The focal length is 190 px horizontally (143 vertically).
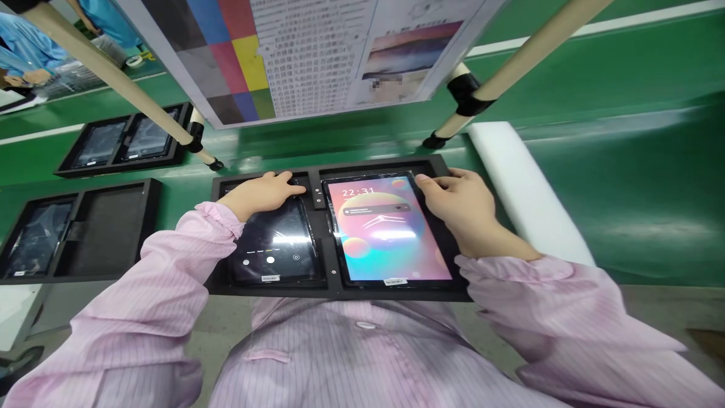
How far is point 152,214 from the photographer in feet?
0.952

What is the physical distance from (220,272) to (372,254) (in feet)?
0.881

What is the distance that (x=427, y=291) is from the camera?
369mm

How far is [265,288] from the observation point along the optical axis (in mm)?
289

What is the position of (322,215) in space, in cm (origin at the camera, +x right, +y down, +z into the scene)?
(-6.9, 3.0, 36.4)

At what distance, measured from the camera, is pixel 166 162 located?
1.122 feet

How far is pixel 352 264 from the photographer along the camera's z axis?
0.346 meters

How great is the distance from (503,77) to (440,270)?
0.343 metres

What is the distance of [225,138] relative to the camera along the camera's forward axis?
16.49 inches

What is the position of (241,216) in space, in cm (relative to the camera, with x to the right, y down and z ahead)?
(-15.2, 2.5, 22.4)

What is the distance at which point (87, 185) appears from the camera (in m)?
0.269

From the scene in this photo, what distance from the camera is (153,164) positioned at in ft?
1.101

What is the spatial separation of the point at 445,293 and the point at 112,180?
32.13 inches

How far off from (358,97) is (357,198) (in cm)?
20.9

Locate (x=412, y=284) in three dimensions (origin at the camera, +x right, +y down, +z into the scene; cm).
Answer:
(6.3, 15.8, 36.0)

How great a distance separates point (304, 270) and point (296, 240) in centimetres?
6.5

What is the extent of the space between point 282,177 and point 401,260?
0.844ft

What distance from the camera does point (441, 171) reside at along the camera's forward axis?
421 millimetres
